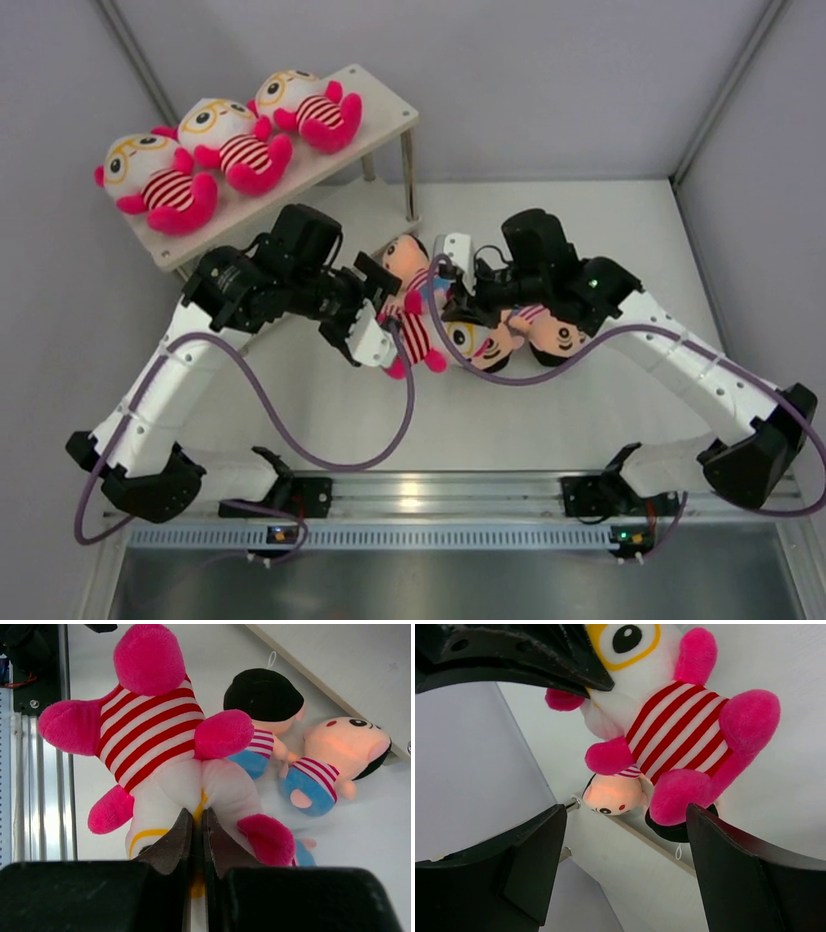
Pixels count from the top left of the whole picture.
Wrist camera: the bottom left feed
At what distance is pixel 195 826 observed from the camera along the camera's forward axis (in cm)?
11.2

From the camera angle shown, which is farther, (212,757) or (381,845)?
(381,845)

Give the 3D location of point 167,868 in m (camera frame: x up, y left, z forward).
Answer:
(-0.024, 0.010, 0.068)

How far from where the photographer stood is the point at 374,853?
1.373 feet

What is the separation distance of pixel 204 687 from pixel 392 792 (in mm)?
382

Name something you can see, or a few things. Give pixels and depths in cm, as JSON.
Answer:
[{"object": "pink-limbed stuffed toy", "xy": [160, 746], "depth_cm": 15.6}]

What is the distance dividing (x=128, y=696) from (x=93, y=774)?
0.901 feet

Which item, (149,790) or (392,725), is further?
(392,725)

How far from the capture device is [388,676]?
405 mm

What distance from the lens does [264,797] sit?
42.0 cm

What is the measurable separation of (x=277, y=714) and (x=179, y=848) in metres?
0.312

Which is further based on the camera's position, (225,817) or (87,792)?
(87,792)

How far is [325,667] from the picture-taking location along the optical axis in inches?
15.72

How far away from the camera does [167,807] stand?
0.486 feet

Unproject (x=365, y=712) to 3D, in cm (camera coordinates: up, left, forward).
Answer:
(10.7, -25.1, 39.1)

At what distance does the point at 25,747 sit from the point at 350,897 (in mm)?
485

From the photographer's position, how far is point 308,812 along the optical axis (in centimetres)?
35.7

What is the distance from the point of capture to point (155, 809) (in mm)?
152
